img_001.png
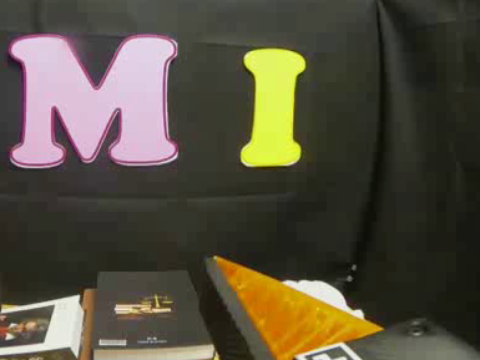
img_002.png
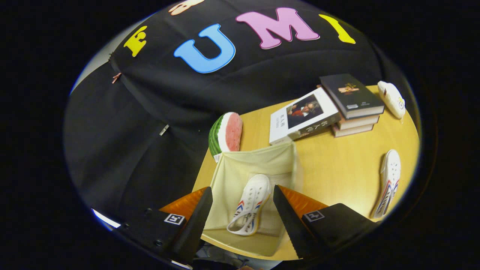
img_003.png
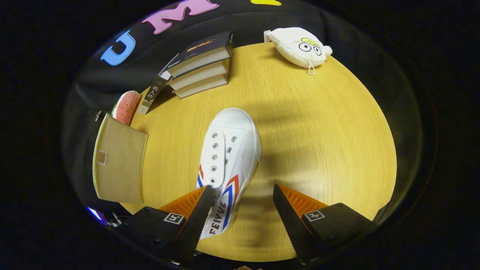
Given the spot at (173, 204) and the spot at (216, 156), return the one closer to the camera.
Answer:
It's the spot at (173, 204).
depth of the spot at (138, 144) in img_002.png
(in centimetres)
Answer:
65 cm, roughly.
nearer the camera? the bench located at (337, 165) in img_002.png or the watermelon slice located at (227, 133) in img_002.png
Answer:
The closer one is the bench.
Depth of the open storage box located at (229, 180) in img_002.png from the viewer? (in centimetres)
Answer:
32 cm from the camera.
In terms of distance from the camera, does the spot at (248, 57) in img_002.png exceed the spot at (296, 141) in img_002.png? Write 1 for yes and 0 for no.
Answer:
1
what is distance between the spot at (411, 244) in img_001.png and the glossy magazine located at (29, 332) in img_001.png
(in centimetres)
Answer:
They're about 94 cm apart.
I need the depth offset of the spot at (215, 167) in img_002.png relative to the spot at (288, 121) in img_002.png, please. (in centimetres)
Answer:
Approximately 15 cm.
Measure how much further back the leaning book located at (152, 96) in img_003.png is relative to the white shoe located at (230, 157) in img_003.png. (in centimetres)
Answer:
Roughly 13 cm farther from the camera.
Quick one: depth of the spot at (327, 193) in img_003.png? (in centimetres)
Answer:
I'd say 15 cm.
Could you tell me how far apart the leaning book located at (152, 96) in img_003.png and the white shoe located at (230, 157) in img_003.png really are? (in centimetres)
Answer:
It comes to 37 cm.
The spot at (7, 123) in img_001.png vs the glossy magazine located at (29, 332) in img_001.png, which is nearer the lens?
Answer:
I'd say the glossy magazine located at (29, 332) in img_001.png.
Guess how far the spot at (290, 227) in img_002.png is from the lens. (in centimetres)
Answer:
7 cm, roughly.
